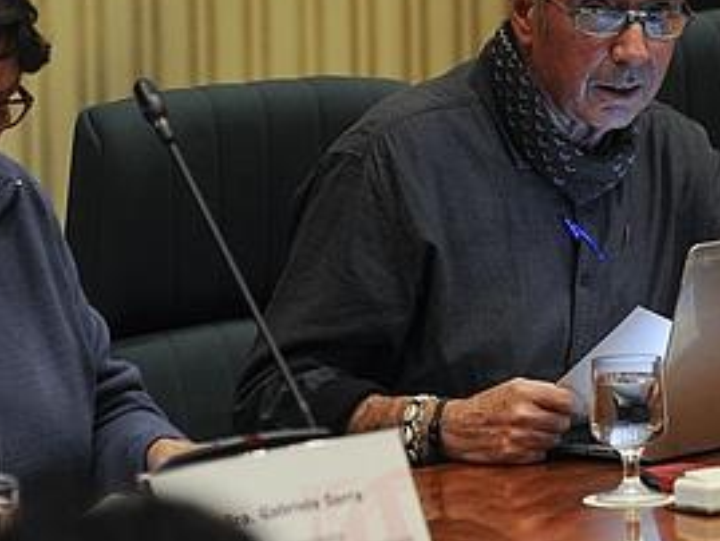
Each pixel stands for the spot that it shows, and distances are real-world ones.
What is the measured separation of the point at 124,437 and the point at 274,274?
4.20 ft

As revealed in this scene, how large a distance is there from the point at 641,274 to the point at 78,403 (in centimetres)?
97

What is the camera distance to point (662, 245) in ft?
19.8

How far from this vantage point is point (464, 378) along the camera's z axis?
18.7 ft

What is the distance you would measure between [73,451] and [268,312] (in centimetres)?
67

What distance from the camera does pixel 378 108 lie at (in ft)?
19.4

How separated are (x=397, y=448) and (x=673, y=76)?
326 cm

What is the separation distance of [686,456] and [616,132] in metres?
0.66

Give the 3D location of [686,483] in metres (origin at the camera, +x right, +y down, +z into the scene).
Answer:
(0.32, 0.21, 4.83)

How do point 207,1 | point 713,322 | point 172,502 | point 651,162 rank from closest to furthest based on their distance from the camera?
point 172,502, point 713,322, point 651,162, point 207,1

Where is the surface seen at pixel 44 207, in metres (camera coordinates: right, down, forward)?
(-0.34, -0.07, 5.33)

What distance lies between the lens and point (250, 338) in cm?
635

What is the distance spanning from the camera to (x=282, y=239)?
6.48 meters

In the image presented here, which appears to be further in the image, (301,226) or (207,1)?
(207,1)

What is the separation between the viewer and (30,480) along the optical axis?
1975mm

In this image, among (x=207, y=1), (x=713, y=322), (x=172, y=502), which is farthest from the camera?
(x=207, y=1)

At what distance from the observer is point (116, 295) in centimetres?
620

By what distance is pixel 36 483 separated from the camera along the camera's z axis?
6.30 feet

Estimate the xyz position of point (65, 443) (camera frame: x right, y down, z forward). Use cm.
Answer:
(-31, 18, 516)

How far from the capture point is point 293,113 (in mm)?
6527

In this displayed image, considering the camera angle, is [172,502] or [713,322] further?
[713,322]

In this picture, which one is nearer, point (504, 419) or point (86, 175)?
point (504, 419)

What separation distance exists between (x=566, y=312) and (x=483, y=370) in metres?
0.17
